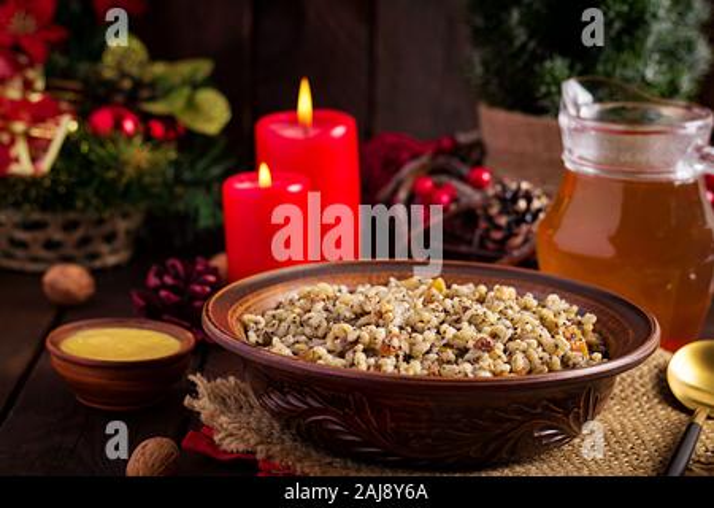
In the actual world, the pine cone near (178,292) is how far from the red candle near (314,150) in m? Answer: ~0.14 meters.
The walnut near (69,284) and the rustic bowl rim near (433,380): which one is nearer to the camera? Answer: The rustic bowl rim.
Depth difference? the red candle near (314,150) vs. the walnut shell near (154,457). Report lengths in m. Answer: ~0.28 meters.
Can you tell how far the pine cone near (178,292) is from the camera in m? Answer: ~1.28 meters.
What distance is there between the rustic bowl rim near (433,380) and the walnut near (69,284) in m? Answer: ~0.46 meters.
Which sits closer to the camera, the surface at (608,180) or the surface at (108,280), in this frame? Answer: The surface at (608,180).
